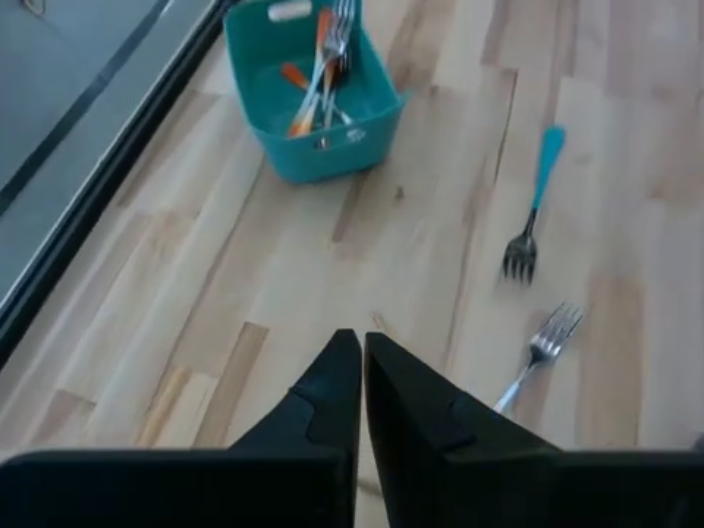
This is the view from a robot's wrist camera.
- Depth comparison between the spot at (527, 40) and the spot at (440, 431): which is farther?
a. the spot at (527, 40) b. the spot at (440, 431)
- a
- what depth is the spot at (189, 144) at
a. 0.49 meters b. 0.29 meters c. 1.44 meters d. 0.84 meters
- a
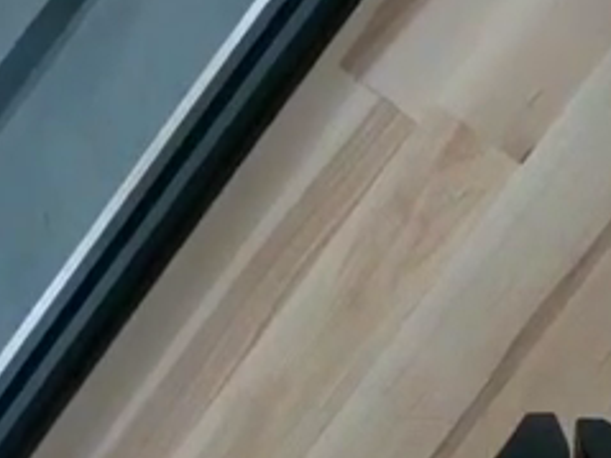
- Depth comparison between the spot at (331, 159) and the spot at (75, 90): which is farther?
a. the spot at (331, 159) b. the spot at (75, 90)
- b
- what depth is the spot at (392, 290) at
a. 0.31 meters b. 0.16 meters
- a
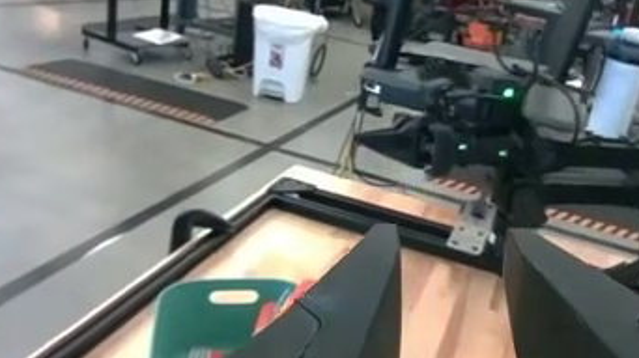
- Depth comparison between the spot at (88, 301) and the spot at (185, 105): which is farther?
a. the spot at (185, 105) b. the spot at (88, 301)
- a
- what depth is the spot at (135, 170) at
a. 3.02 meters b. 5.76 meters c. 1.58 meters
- a
